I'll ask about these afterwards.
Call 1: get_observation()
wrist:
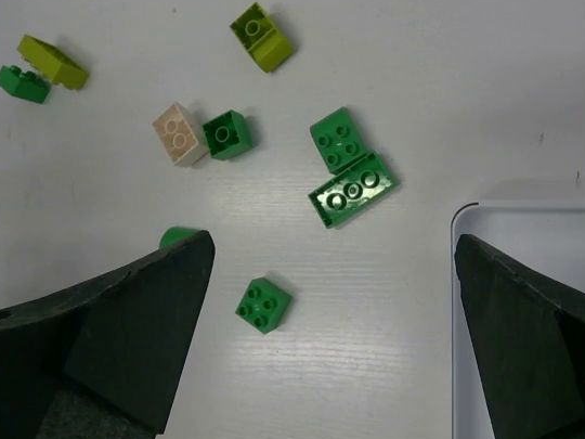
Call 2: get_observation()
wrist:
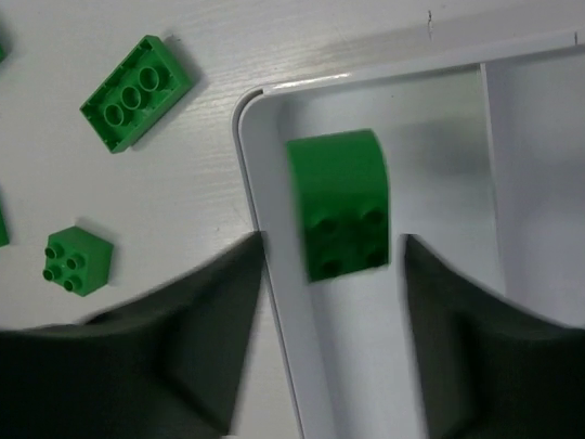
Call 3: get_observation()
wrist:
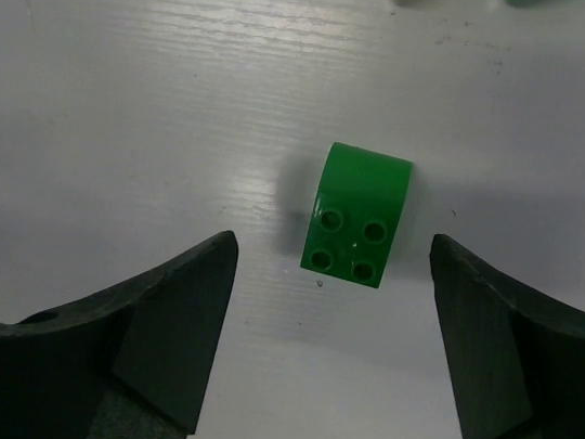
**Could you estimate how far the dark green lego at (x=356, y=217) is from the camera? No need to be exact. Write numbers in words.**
Fifteen centimetres

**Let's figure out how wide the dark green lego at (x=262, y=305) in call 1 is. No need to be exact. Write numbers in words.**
Four centimetres

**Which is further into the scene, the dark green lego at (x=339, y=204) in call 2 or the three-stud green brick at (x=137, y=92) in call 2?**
The three-stud green brick

